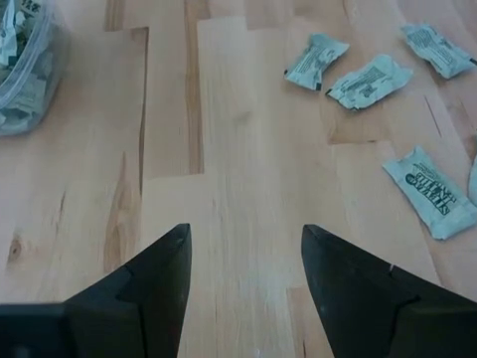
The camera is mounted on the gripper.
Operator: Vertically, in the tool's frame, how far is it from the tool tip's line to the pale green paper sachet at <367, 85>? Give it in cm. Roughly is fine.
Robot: Up by 4 centimetres
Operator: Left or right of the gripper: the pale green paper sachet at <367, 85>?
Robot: Right
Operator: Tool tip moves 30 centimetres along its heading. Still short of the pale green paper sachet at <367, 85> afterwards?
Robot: No
